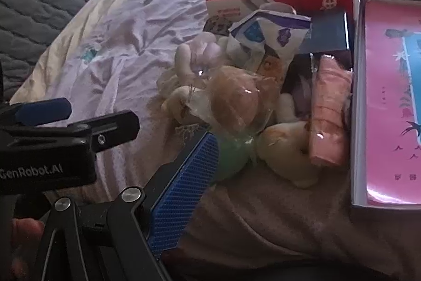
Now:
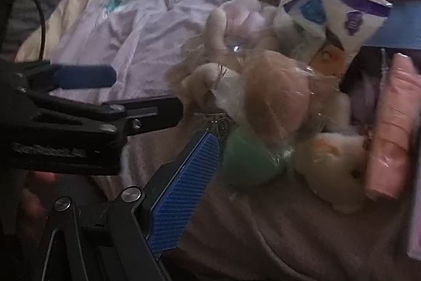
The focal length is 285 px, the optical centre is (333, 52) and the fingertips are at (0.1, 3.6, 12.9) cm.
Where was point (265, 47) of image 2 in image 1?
[221, 64]
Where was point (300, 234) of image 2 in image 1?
[270, 210]
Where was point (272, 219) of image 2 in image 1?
[247, 202]
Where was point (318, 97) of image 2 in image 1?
[266, 96]
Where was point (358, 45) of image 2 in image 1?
[290, 54]
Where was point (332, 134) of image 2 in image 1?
[281, 124]
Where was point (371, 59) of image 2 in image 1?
[305, 64]
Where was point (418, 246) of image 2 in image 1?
[365, 202]
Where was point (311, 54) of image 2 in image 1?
[256, 66]
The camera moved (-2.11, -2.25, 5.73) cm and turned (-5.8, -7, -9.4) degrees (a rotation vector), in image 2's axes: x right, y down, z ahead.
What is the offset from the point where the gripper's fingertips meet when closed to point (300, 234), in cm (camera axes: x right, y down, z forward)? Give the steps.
In image 1: (270, 210)
Lens distortion: too large to triangulate
Depth ≈ 15.8 cm
Right of the camera ≈ -2.2 cm
Down from the camera ≈ 11.8 cm
Offset = (right, down, depth) - fingertips = (-2.2, 11.8, 15.8) - (0.1, 3.6, 12.9) = (-2.3, 8.2, 2.9) cm
If I closed now, would that point be between the fingertips? no
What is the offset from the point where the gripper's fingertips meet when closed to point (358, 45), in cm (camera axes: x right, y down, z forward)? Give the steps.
In image 1: (290, 54)
Lens distortion: small
Without the rotation = (290, 54) rotated by (5.8, 7, 9.4) degrees = (327, 21)
Disparity in x = 327 - 358 = -31 px
Pixels from centre = 327 - 333 = -6 px
Depth = (focal length × move right - pixels from centre × move ahead) / disparity = (285 × (-2.11) - (-6) × 5.73) / (-31) = (-601.35 - (-34.38)) / (-31) = -566.97 / (-31) = 18.3 cm
Right of the camera = (x - centre x) × depth / focal length = (358 - 333) × 18.3 / 285 = 1.6 cm
Down from the camera = (y - centre y) × depth / focal length = (45 - 52) × 18.3 / 285 = -0.4 cm
Offset = (right, down, depth) - fingertips = (1.6, -0.4, 18.3) - (0.1, 3.6, 12.9) = (1.5, -4.0, 5.4) cm
If I closed now, would that point be between the fingertips? no
